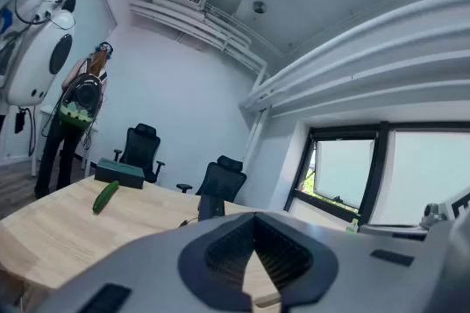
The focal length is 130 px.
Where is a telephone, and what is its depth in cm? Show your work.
Location: (210, 206)
Opposite edges: (198, 207), (224, 207)
Apparent size = 224 − 198 = 26 px
Real size ≈ 11.3 cm
Distance from the camera = focal length × real size / apparent size = 130 × 11.3 / 26 = 56.5 cm
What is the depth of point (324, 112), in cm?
124.5
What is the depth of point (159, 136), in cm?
178.3
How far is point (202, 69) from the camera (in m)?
2.013
